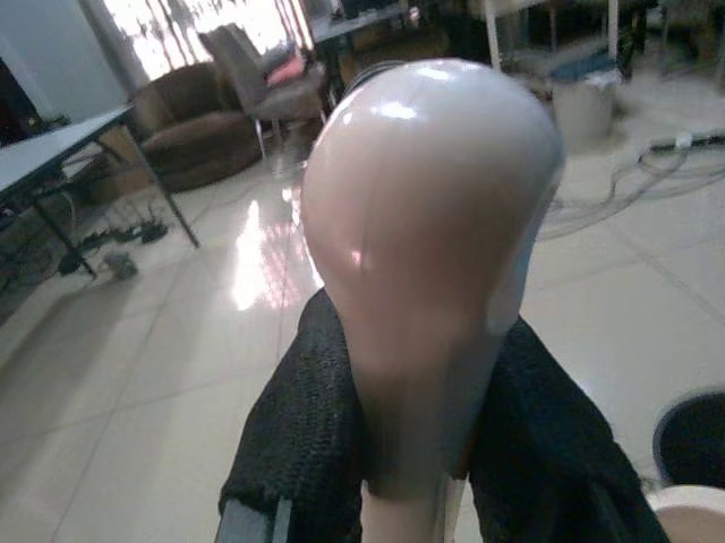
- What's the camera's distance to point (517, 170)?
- Around 2.6 in.
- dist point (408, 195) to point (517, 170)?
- About 0.6 in apart.
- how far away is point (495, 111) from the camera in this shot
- Close to 2.6 in.
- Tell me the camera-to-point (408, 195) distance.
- It's about 2.6 in away.
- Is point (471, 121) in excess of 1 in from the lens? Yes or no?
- Yes.
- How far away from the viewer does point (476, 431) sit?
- Point (476, 431) sits about 2.9 in away.
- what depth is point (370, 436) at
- Somewhere near 2.7 in.
